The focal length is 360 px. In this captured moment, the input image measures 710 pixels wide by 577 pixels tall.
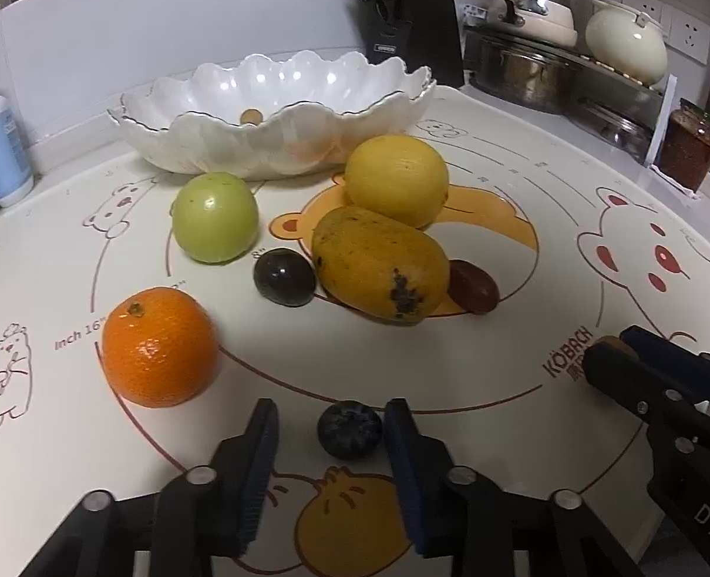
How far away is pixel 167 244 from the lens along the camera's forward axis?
0.200 metres

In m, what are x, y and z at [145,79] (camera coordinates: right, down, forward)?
(-0.262, -0.279, 0.354)

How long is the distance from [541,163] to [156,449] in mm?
396

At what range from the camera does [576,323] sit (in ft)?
0.548

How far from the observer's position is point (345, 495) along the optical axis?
0.348 feet

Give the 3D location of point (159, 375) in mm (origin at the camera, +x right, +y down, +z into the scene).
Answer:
(-66, 29, 107)

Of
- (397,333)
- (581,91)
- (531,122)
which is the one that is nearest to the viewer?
(397,333)

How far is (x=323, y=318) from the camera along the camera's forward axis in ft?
0.531

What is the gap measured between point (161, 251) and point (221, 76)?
27.6 centimetres

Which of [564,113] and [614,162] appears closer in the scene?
[614,162]

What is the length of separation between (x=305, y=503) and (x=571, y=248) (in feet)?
0.735

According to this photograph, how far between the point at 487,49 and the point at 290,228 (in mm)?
578

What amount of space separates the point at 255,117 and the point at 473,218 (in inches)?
8.73

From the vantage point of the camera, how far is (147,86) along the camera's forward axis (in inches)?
14.19

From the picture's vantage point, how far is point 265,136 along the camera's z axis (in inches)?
7.51

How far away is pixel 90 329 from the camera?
0.489 ft

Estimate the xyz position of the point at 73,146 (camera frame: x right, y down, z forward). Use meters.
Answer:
(-0.347, -0.189, 0.327)

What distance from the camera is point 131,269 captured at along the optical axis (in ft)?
0.600

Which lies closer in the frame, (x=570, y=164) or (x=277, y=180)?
(x=277, y=180)

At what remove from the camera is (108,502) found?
0.055 metres

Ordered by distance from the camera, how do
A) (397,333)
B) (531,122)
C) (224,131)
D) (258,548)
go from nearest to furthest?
(258,548) < (397,333) < (224,131) < (531,122)

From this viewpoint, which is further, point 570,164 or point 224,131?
point 570,164

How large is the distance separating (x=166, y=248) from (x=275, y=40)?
412 mm
